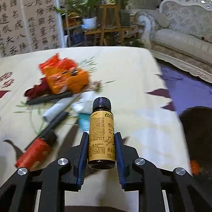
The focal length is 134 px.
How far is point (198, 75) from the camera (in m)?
1.28
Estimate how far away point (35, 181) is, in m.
0.06
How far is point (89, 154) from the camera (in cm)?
10.0
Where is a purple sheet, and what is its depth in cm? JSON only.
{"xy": [188, 87], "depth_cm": 124.2}
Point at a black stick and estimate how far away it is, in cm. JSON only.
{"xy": [49, 98], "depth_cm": 22.9}
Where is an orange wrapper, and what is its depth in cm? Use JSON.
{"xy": [64, 76], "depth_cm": 22.5}
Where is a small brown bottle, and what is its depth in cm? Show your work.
Position in the image: (101, 134)
Edges: (89, 133), (114, 133)
Apparent span = 114 - 89 = 25 px
True span: about 2.2 cm
Distance from the camera = focal length * true span / apparent span = 134 * 2.2 / 25 = 11.8 cm
